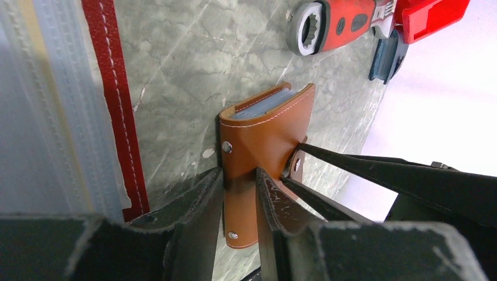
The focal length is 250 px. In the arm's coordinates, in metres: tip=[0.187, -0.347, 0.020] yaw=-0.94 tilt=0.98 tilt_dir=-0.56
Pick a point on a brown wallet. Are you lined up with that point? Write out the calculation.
Brown wallet: pixel (261, 139)
Going straight down, the gripper lands at: (237, 171)
Error right in the picture: about 0.008 m
Error up in the picture: about 0.023 m
Picture right, in the arm's axes = (cos(yaw), sin(yaw)) = (cos(-0.94), sin(-0.94)) = (0.590, -0.808)
Picture up, in the arm's axes = (-sin(yaw), cos(yaw)) = (0.808, 0.590)
Move = error right * picture right + error up * picture up = 0.008 * (0.590, -0.808) + 0.023 * (0.808, 0.590) = (0.023, 0.007) m
Target = tip + move = (0.187, -0.347) + (0.023, 0.007) = (0.210, -0.340) m
Length of the move = sqrt(0.023^2 + 0.007^2) = 0.024 m
Lined up (within 0.02 m)? 0.024 >= 0.02, so no
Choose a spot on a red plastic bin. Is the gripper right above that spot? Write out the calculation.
Red plastic bin: pixel (425, 16)
Going straight down, the gripper lands at: (237, 171)
Error right in the picture: about 0.306 m
Error up in the picture: about 0.061 m
Picture right, in the arm's axes = (cos(yaw), sin(yaw)) = (cos(-0.94), sin(-0.94)) = (0.590, -0.808)
Picture up, in the arm's axes = (-sin(yaw), cos(yaw)) = (0.808, 0.590)
Move = error right * picture right + error up * picture up = 0.306 * (0.590, -0.808) + 0.061 * (0.808, 0.590) = (0.230, -0.211) m
Target = tip + move = (0.187, -0.347) + (0.230, -0.211) = (0.417, -0.558) m
Length of the move = sqrt(0.230^2 + (-0.211)^2) = 0.312 m
Lined up (within 0.02 m)? 0.312 >= 0.02, so no
